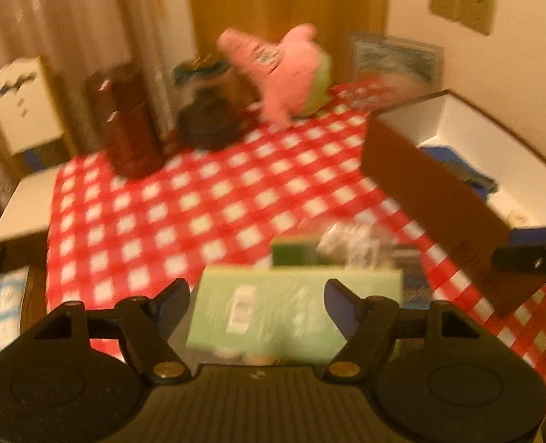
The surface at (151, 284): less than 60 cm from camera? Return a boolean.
true

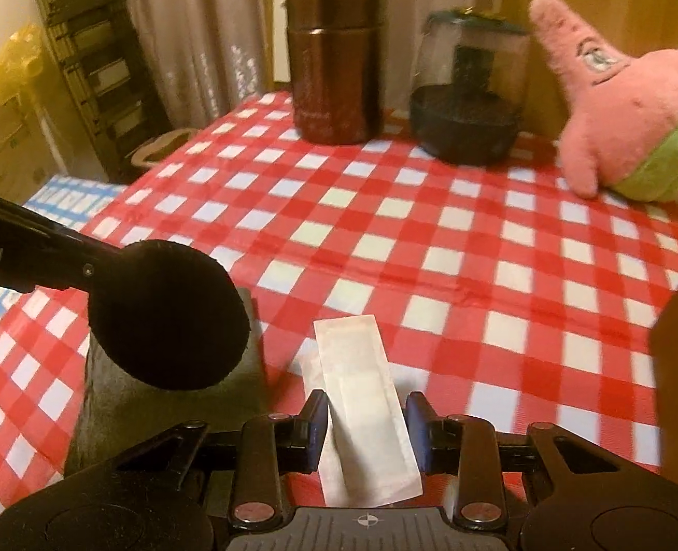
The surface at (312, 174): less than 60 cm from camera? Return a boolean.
true

